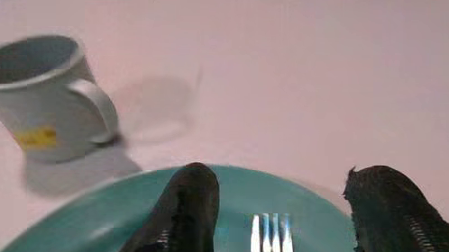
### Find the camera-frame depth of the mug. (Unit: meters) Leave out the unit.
0.247

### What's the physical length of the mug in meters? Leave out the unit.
0.103

